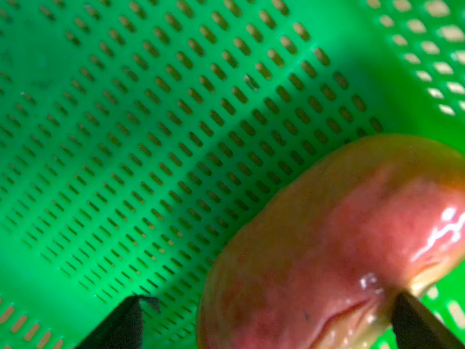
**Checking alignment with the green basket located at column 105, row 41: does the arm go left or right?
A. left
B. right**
A.

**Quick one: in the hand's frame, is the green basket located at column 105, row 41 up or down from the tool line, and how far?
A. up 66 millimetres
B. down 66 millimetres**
A.

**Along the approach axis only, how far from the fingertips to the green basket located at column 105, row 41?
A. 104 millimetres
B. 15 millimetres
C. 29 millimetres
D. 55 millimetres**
D.

